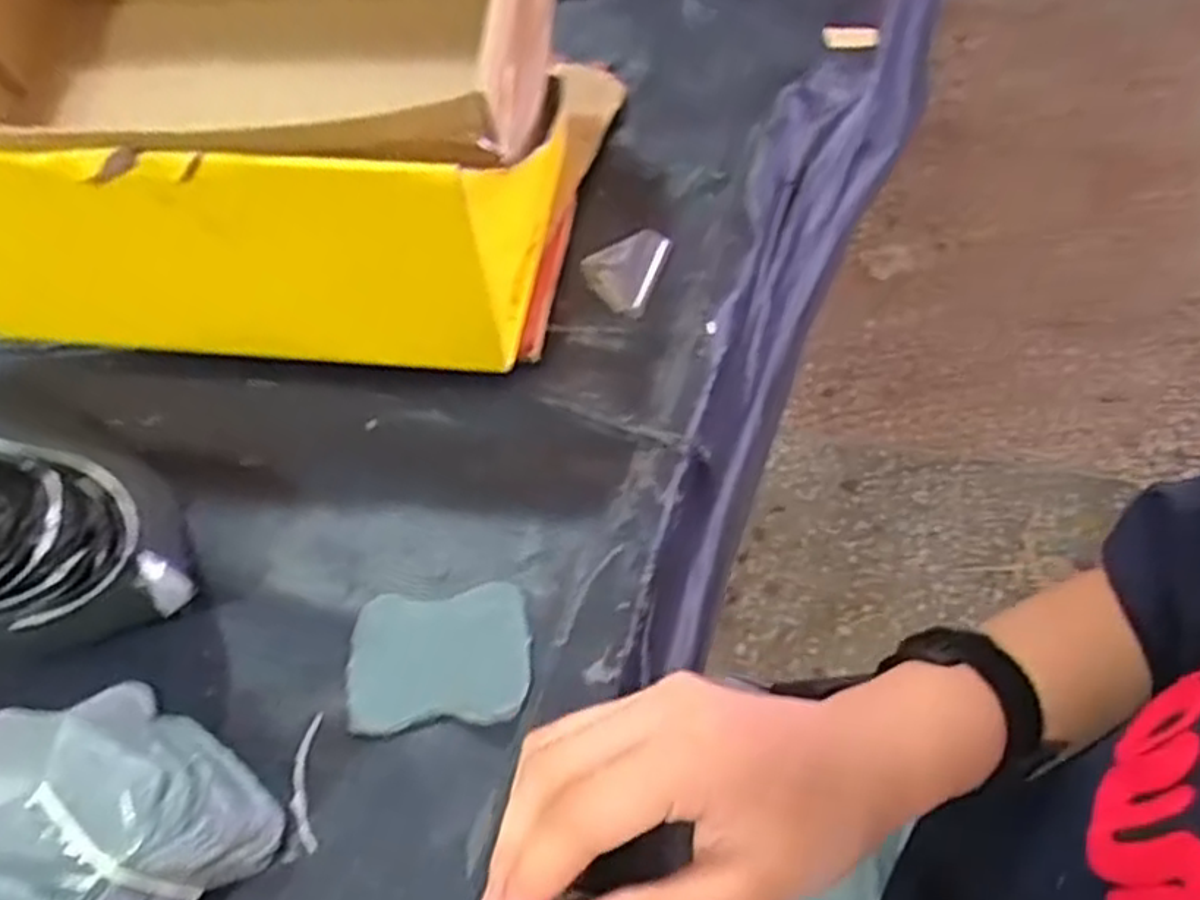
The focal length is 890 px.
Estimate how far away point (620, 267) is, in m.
0.481
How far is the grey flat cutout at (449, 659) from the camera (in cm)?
39.4
